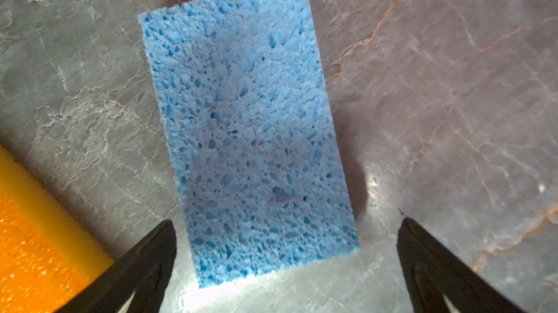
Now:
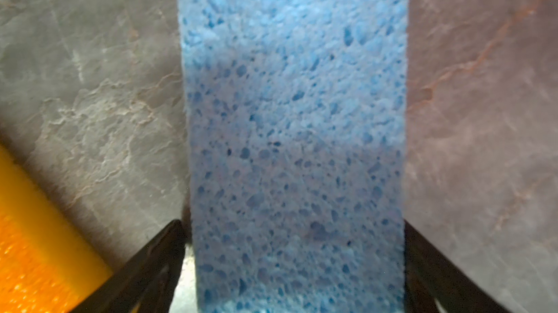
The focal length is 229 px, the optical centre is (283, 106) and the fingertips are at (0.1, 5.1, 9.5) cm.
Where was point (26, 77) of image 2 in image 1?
[22, 92]
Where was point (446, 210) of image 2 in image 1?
[366, 160]
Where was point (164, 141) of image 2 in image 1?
[133, 130]
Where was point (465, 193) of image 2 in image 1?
[379, 145]
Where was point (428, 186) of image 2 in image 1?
[348, 142]
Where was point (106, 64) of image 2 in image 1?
[84, 74]
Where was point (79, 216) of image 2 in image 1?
[69, 200]
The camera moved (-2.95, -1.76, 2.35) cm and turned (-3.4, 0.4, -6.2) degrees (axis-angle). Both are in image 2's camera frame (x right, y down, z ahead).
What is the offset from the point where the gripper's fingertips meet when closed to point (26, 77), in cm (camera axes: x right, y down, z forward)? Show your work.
Match in image 1: (22, 92)
Lens distortion: small
Corrected for the turn = (22, 92) rotated by (3.4, -0.4, 6.2) degrees = (20, 49)
Shift in y = 49 - 77 = -28 px
Pixels from centre = 49 - 106 = -57 px
Depth = (focal length * move down - pixels from centre * move ahead) / shift = (229 * (-1.76) - (-57) * 2.35) / (-28) = (-403.04 - (-133.95)) / (-28) = -269.09 / (-28) = 9.6 cm
Right of the camera = (x - centre x) * depth / focal length = (26 - 283) * 9.6 / 229 = -10.8 cm
Down from the camera = (y - centre y) * depth / focal length = (77 - 106) * 9.6 / 229 = -1.2 cm
Offset = (right, down, depth) - fingertips = (-10.8, -1.2, 9.6) - (0.1, 5.1, 9.5) = (-10.9, -6.3, 0.1) cm
Between the fingers? no
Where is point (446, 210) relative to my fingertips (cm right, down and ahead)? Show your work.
Match in image 1: (366, 160)
Lens distortion: small
Corrected for the turn = (366, 160) rotated by (3.4, -0.4, 6.2) degrees = (358, 154)
Shift in x = 358 - 446 = -88 px
Pixels from centre = 358 - 283 = 75 px
Depth = (focal length * move right - pixels from centre * move ahead) / shift = (229 * (-2.95) - 75 * 2.35) / (-88) = (-675.55 - 176.25) / (-88) = -851.8 / (-88) = 9.7 cm
Right of the camera ~ 6.9 cm
Down from the camera ~ 4.1 cm
Offset = (right, down, depth) - fingertips = (6.9, 4.1, 9.7) - (0.1, 5.1, 9.5) = (6.8, -1.0, 0.2) cm
Between the fingers? no
